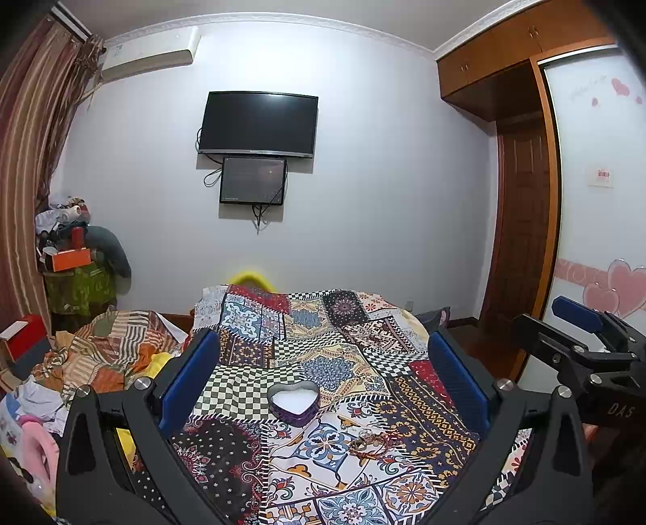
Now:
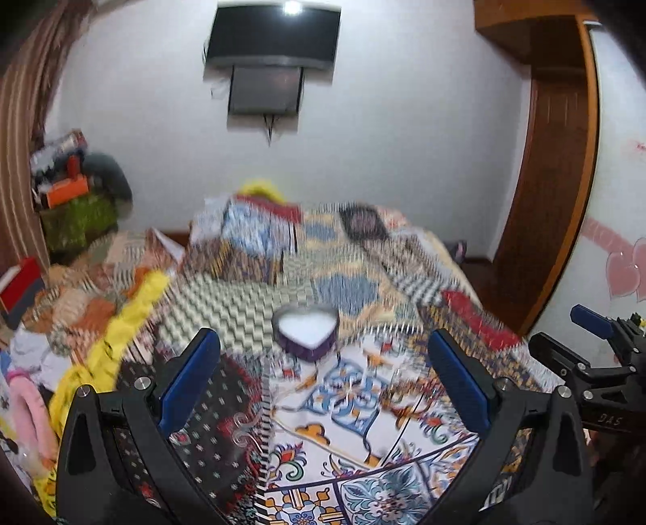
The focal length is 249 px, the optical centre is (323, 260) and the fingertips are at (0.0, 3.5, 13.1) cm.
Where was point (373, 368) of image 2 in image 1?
[345, 427]
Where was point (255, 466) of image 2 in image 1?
[258, 495]
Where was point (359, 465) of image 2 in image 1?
[331, 488]
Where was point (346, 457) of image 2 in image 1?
[322, 484]
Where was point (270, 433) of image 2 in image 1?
[268, 472]
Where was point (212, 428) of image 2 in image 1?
[225, 471]
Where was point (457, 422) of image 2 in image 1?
[406, 460]
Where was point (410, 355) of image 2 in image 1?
[375, 417]
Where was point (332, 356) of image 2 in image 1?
[315, 421]
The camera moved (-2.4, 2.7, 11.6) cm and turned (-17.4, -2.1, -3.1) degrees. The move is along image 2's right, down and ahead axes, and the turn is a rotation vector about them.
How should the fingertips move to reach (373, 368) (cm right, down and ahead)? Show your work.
Match in image 1: (345, 427)
Lens distortion: too large to triangulate
Depth by eye ≈ 27.8 cm
Right of the camera ≈ 6.1 cm
Down from the camera ≈ 13.1 cm
From the fingertips = (right, down, depth) - fingertips = (6.1, 13.1, 27.8) - (0.0, 3.5, 13.1) = (6.1, 9.6, 14.7) cm
Between the fingers? no
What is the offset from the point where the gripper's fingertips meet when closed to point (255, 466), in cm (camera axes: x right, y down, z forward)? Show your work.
Match in image 1: (258, 495)
Lens distortion: too large to triangulate
Depth by eye ≈ 16.7 cm
Right of the camera ≈ -6.4 cm
Down from the camera ≈ 19.4 cm
From the fingertips = (right, down, depth) - fingertips = (-6.4, 19.4, 16.7) - (0.0, 3.5, 13.1) = (-6.4, 15.9, 3.6) cm
Between the fingers? no
